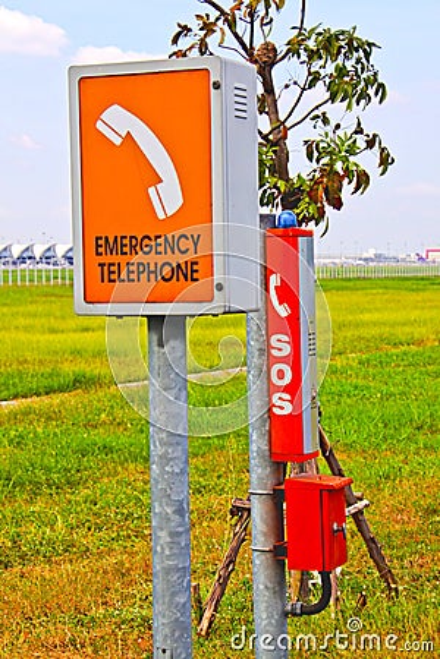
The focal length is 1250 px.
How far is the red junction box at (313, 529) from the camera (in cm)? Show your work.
Edge pixels: (319, 474), (320, 572)
Physical span ≈ 23.8 cm
Span in pixels = √((320 − 319)² + (572 − 474)²) = 98 px
Distance = focal length × physical span ÷ span in pixels = 1250 × 23.8 ÷ 98 = 303.6 cm
